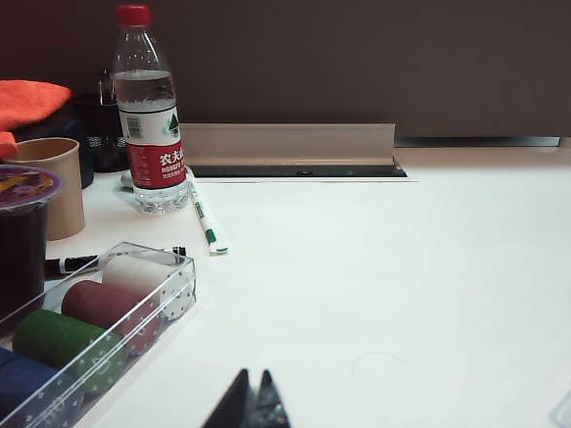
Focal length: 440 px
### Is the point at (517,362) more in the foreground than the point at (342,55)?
yes

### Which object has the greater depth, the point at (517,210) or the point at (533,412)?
point at (517,210)

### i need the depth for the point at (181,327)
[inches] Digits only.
15

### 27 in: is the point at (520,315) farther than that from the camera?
no

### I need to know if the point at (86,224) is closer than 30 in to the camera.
yes

